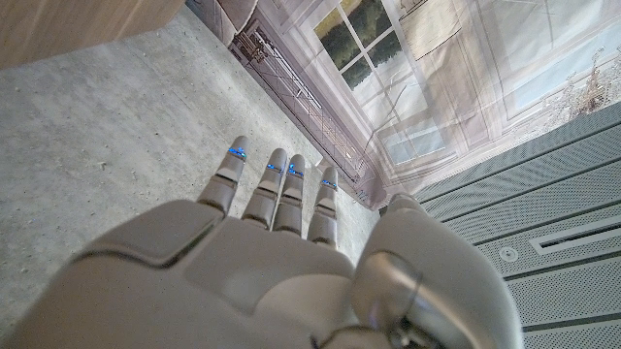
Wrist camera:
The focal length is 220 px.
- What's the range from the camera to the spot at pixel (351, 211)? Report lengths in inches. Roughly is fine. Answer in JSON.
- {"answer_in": 46}
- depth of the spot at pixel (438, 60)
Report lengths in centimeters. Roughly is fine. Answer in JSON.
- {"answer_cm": 57}
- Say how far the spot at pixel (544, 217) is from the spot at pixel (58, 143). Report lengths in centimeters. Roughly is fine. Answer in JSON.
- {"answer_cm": 176}
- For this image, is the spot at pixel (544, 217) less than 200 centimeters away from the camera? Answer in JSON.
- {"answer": true}
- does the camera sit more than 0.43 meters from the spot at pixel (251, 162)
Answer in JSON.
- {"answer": true}
